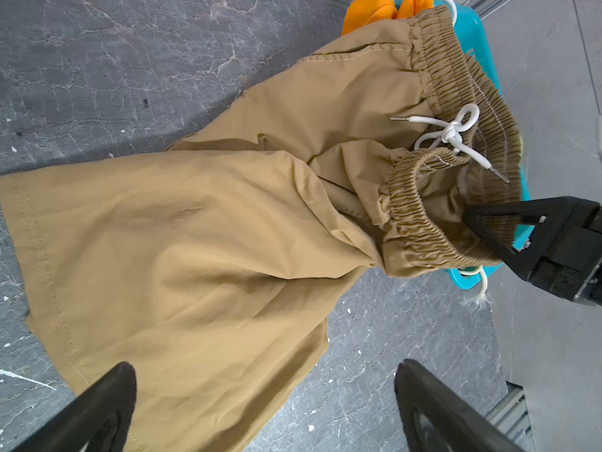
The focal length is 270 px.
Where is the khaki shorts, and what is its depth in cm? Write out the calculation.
Pixel: (216, 249)
Opposite edges: (49, 357), (517, 125)
Size in the image = √((517 − 49)² + (357 − 125)²) = 522 px
Actual size ≈ 47.4 cm
Depth = focal length × actual size / size in the image = 270 × 47.4 / 522 = 24.5 cm
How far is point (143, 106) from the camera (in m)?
0.28
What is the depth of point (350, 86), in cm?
30.3
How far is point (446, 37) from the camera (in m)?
0.28
